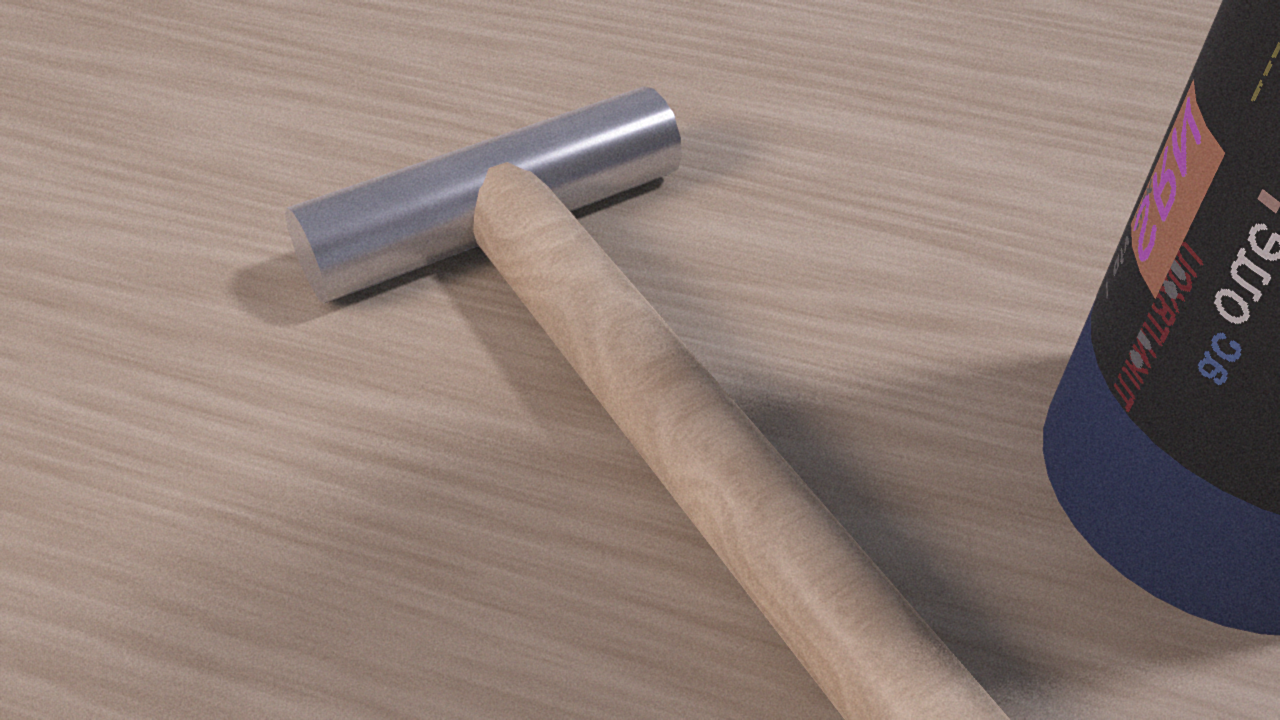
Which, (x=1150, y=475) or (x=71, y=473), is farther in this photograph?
(x=71, y=473)

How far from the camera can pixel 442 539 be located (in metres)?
0.276

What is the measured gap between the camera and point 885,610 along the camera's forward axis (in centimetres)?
23.8

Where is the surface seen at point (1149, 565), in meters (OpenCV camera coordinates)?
(0.113, 0.045, 0.267)

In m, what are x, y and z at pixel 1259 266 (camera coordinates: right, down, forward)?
(0.108, -0.016, 0.211)

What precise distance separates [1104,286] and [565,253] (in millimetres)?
128

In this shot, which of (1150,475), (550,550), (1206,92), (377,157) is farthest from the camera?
(377,157)

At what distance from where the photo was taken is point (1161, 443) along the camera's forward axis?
24.8 cm

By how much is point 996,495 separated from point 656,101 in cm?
14.6

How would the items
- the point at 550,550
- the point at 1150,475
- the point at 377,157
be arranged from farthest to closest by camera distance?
the point at 377,157, the point at 550,550, the point at 1150,475

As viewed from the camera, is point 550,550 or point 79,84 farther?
point 79,84

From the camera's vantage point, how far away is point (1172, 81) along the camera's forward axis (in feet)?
1.339

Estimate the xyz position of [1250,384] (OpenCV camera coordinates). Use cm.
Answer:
(11.3, 0.5, 22.4)

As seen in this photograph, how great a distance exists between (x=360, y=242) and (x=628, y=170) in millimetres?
80

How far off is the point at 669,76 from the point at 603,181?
77mm

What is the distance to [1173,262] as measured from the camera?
0.757 ft

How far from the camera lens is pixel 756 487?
257 mm

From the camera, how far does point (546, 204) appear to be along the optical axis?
31.8 cm

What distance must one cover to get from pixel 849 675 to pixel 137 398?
187 mm

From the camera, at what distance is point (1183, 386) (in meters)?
0.237

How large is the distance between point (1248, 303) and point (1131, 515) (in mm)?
65

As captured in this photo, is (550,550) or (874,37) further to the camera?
(874,37)

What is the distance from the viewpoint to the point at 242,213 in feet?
1.149
